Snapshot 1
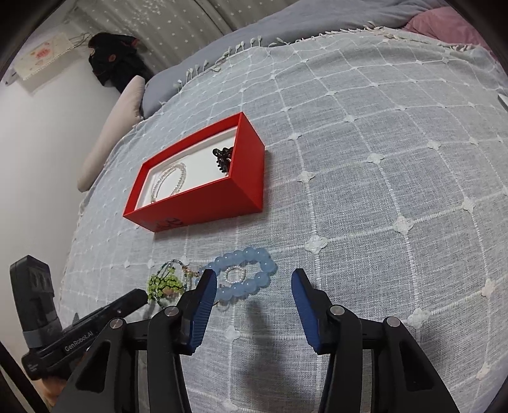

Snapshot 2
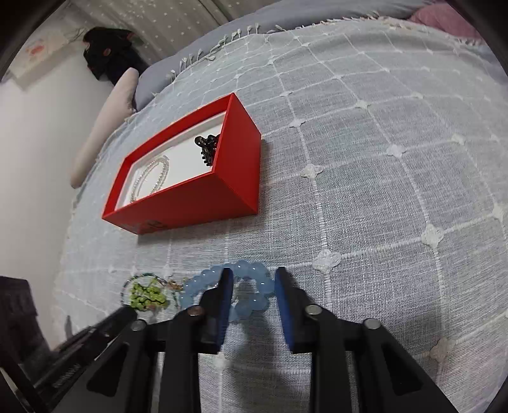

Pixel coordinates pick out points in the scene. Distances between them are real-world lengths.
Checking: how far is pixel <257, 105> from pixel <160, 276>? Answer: 0.228m.
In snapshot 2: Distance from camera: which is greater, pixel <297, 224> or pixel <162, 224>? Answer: Pixel <162, 224>.
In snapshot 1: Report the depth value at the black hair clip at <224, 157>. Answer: 0.165m.
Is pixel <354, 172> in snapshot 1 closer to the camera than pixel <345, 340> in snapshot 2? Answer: No.
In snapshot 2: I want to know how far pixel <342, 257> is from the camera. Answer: 0.107m.
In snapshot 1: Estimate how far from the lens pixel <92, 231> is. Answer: 0.460m.
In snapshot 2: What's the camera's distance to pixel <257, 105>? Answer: 0.215m.
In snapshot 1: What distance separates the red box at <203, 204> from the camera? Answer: 0.180m.
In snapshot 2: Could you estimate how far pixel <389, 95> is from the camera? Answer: 0.132m.
